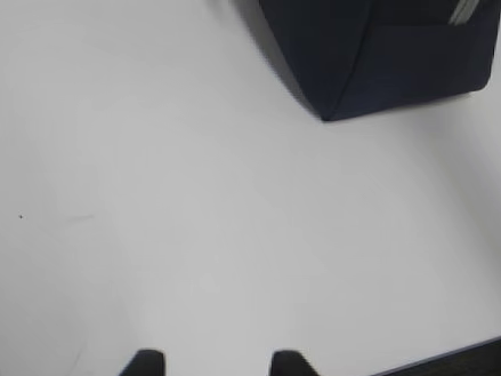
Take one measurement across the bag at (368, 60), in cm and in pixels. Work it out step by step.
True size ≈ 14.4 cm
Edge pixels: (287, 60), (492, 60)
Size in the image = 492 - 287 = 205 px
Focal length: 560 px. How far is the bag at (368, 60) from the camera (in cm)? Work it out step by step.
Depth = focal length × true size / size in the image = 560 × 14.4 / 205 = 39.3 cm
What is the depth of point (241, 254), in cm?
36.7
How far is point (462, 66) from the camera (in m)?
0.396
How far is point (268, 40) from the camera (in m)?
0.455
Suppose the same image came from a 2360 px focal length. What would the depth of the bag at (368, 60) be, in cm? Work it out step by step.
Depth = focal length × true size / size in the image = 2360 × 14.4 / 205 = 165.8 cm
